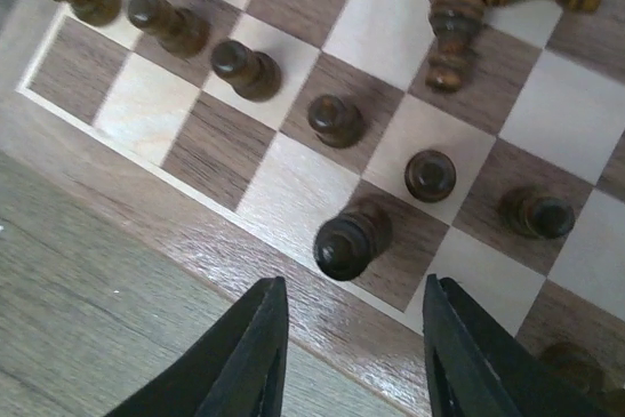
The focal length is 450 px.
With respect to the gripper tips, the lateral displacement of the tall dark brown wooden chessman at (94, 0) is 8.7 centimeters to the left.
Measured left/right from the fingertips, the dark pawn at (251, 72) sits 2.9 centimeters to the left.
The lateral correction needed for the board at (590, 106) is to the right.
In the gripper's forward direction, the gap from the tips to the tall dark brown wooden chessman at (94, 0) measures 8.1 centimeters.
Pointing the TCP at the board means moving it in the image up.
